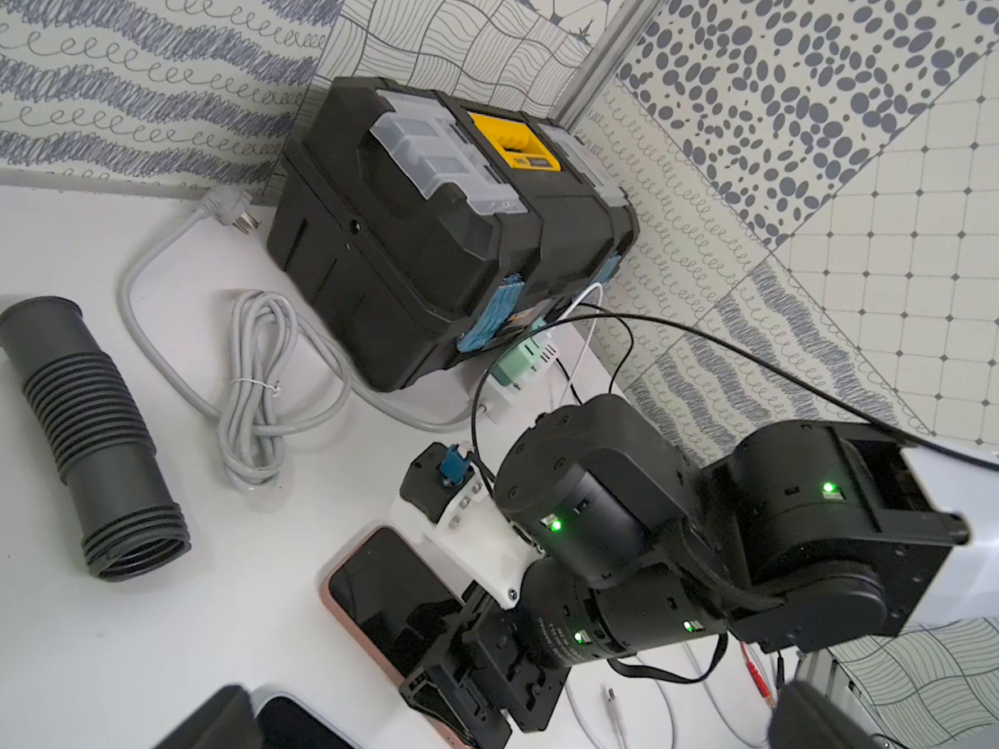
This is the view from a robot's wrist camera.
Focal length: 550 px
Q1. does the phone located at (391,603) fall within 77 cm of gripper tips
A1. yes

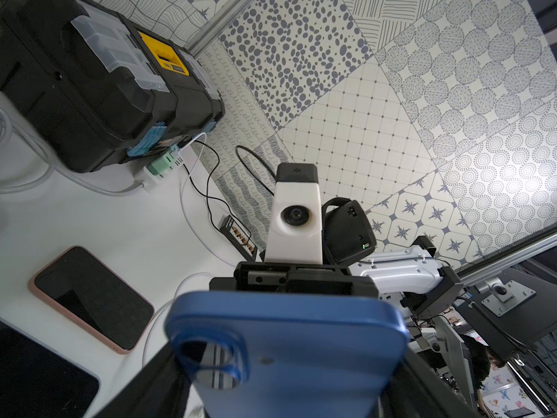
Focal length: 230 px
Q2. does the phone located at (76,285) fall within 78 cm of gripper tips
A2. yes

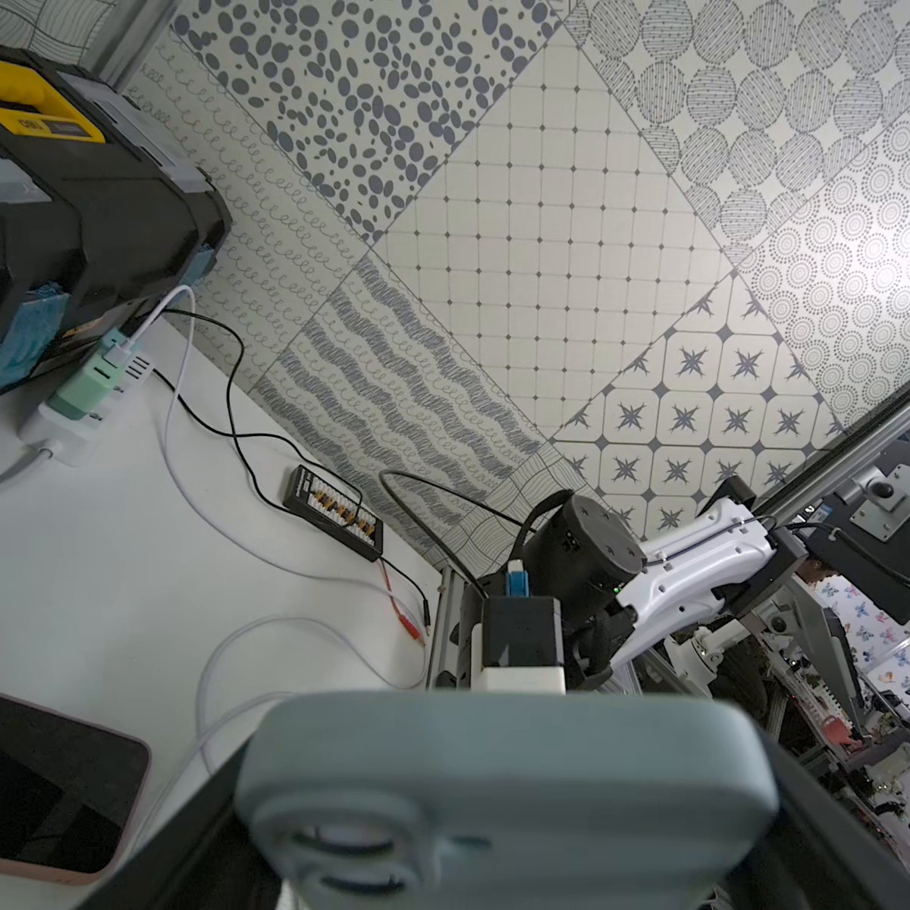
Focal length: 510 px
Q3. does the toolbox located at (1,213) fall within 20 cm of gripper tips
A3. no

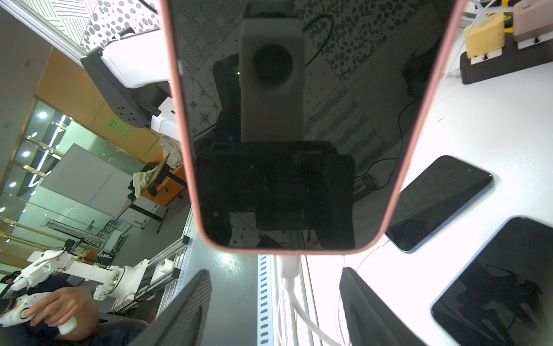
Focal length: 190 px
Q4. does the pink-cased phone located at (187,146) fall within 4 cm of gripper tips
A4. no

